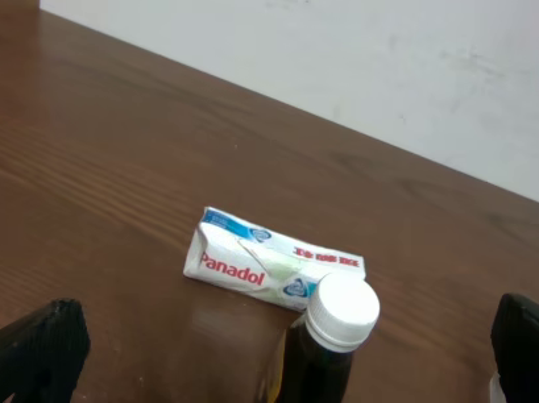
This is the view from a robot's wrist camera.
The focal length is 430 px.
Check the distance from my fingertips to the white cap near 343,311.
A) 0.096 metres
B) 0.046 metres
A)
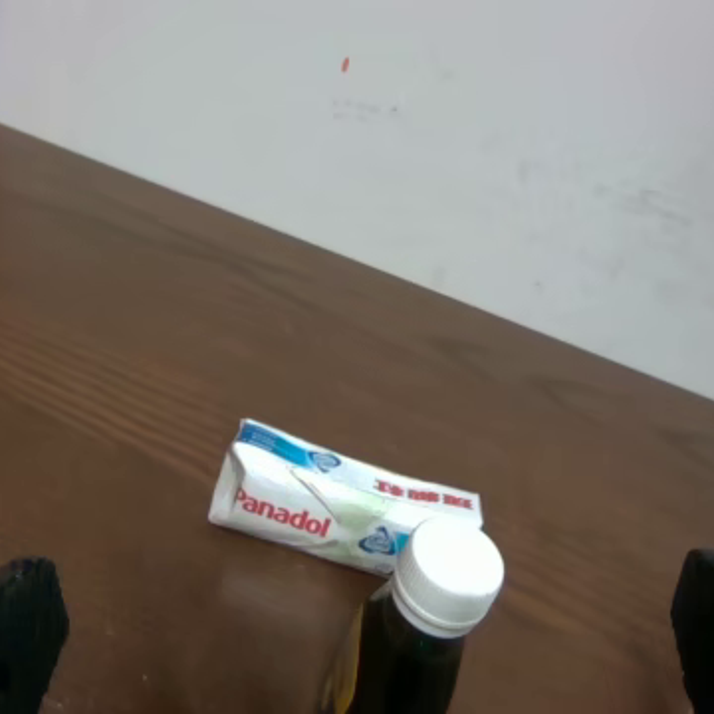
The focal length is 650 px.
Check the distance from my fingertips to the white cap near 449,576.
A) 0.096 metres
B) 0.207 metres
A)
